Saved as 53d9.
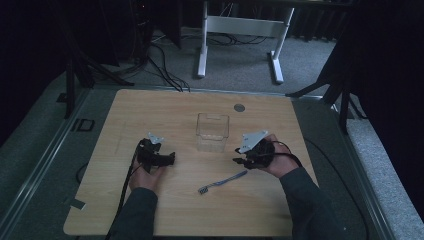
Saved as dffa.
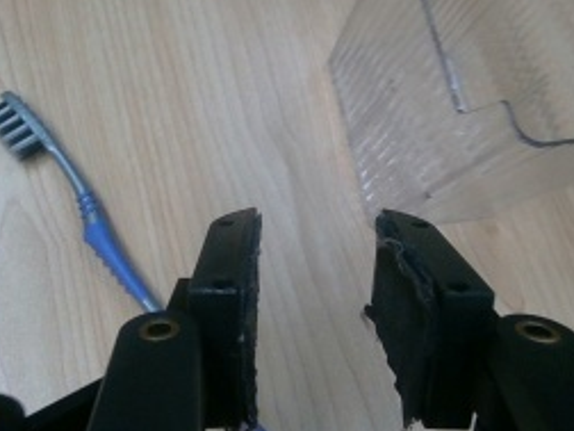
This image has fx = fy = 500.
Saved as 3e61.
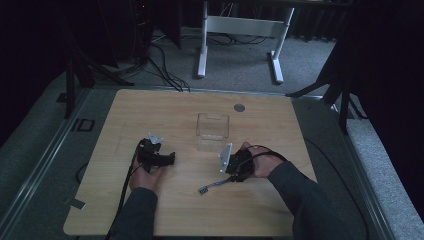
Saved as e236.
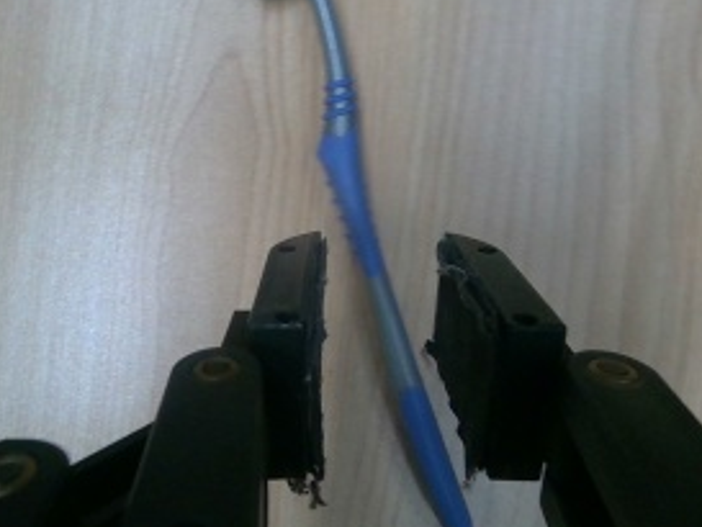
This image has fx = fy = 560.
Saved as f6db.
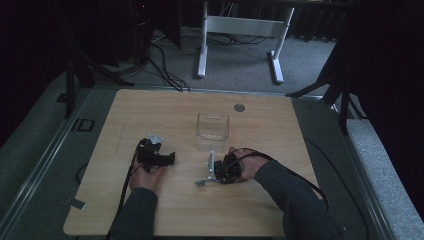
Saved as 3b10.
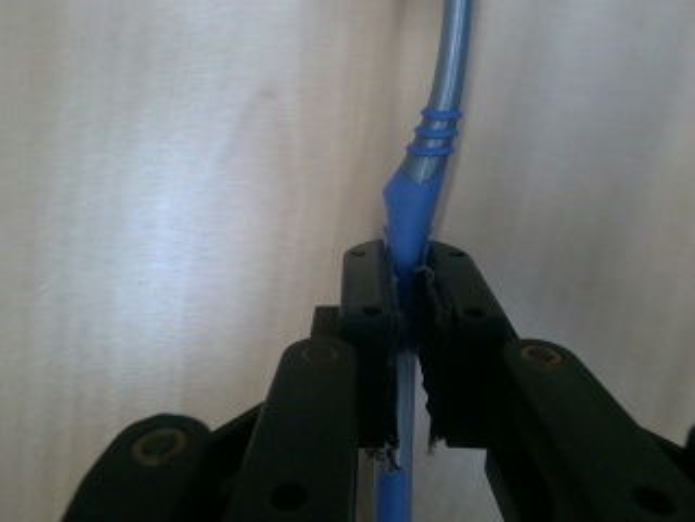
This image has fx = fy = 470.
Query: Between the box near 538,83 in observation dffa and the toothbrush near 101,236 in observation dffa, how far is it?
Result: approx. 21.9 cm
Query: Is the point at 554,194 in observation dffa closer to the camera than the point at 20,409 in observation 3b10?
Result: no
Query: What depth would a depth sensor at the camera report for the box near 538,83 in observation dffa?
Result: approx. 25.1 cm
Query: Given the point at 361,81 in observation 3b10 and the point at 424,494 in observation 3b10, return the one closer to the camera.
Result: the point at 361,81 in observation 3b10
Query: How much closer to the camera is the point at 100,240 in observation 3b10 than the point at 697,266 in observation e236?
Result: 4.9 cm
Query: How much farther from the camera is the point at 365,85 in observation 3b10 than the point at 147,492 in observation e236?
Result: 5.7 cm
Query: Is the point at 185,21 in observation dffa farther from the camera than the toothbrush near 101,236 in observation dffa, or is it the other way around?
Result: the point at 185,21 in observation dffa
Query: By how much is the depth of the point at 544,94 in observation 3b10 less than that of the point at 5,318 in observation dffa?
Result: 7.5 cm
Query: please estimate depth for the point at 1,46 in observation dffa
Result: approx. 21.9 cm
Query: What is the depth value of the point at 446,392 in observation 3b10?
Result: approx. 7.8 cm
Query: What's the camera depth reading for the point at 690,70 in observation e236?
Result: approx. 16.0 cm
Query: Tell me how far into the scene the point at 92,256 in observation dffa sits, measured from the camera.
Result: approx. 20.1 cm
